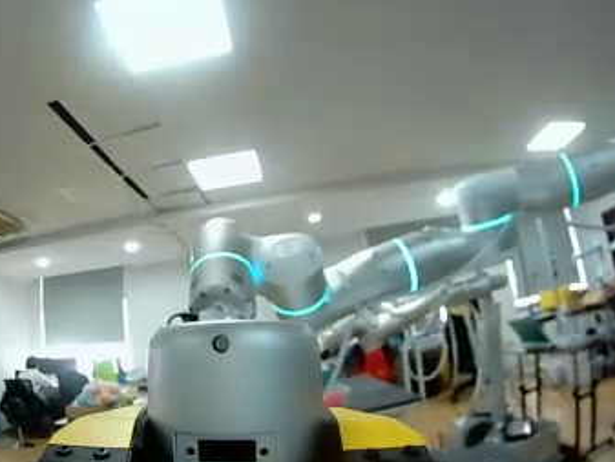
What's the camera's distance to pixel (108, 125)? 2.37 meters.
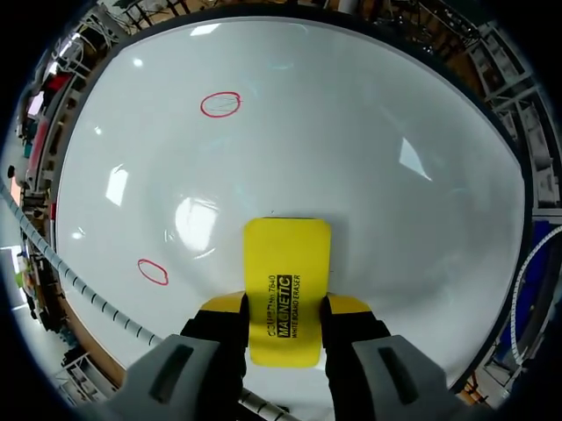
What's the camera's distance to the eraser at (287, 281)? 0.09 meters.
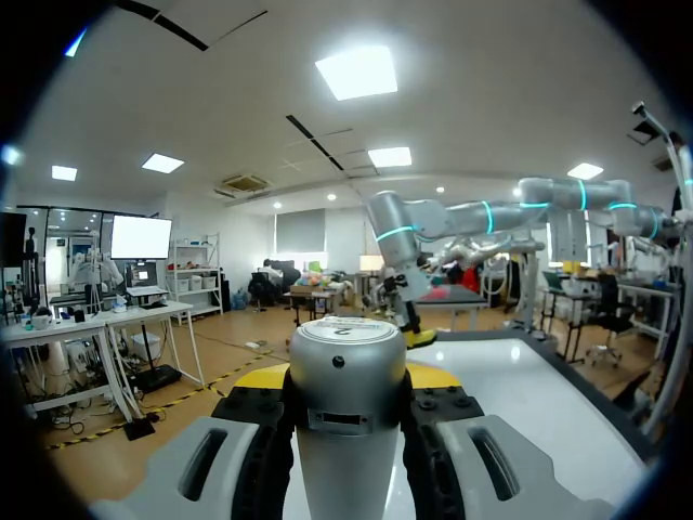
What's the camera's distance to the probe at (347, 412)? 0.07 meters.
